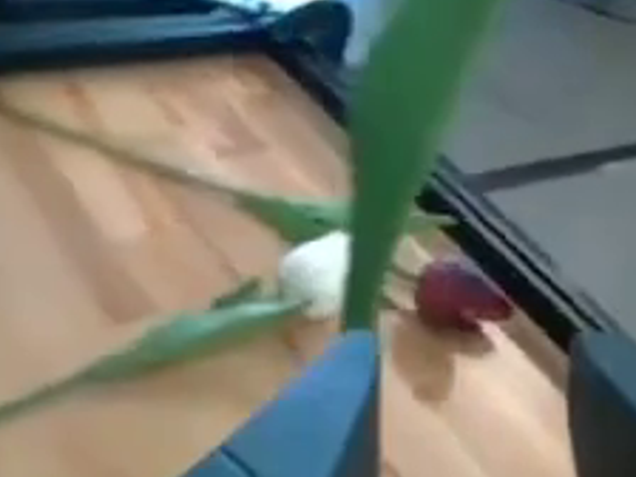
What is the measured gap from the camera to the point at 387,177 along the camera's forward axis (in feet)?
0.53

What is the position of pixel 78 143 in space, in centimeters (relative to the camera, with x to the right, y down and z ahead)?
(-12.9, -5.2, 51.6)

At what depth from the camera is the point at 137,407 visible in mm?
392

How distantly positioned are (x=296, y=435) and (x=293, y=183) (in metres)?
0.46

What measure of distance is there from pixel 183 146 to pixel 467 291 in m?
0.19

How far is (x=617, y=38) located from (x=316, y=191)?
9.057ft

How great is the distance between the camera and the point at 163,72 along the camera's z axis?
0.59 meters

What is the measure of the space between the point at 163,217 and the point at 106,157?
5.4cm

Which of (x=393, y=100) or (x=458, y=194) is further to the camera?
(x=458, y=194)

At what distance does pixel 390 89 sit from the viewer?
16.0cm

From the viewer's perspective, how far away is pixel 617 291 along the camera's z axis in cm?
195.9

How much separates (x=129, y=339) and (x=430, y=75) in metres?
0.29

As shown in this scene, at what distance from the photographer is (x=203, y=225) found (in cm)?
48.9

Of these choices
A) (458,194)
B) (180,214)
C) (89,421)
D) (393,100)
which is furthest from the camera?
(458,194)

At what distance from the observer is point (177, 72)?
23.52 inches

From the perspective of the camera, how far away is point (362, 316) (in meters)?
0.17

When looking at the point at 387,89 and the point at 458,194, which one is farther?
the point at 458,194

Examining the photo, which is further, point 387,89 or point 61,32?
point 61,32

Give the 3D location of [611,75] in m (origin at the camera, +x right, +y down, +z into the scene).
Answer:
(0.916, -0.510, 2.791)

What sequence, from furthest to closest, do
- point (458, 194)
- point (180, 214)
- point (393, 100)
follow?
point (458, 194) > point (180, 214) > point (393, 100)

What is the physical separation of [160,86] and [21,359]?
0.23 meters

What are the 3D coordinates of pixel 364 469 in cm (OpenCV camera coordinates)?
(0.4, 2.1, 8.3)

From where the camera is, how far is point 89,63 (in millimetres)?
575
